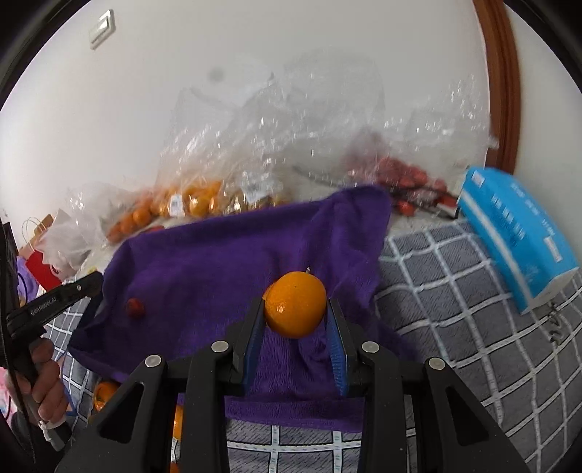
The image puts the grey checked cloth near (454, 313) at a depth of 0.148 metres.
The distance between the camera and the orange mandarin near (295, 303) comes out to 0.104 metres.
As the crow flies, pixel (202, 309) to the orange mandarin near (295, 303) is 0.142 metres.
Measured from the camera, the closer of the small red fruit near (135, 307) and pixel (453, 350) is pixel (453, 350).
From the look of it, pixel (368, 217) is 0.239 metres from the camera.
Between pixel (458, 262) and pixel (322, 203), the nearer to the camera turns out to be pixel (458, 262).
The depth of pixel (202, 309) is 0.205 metres.
